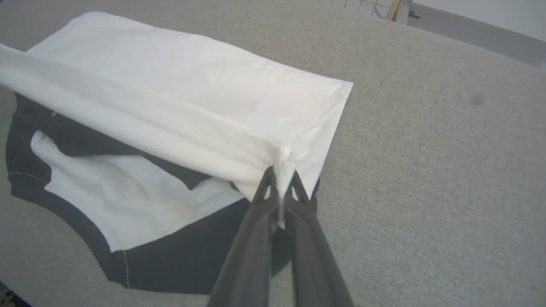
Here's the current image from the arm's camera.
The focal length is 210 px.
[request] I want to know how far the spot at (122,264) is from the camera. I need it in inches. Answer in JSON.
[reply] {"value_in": 6.4}
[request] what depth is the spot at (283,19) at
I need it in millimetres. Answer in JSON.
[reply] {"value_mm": 270}
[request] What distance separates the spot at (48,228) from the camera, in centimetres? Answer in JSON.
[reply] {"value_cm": 17.9}
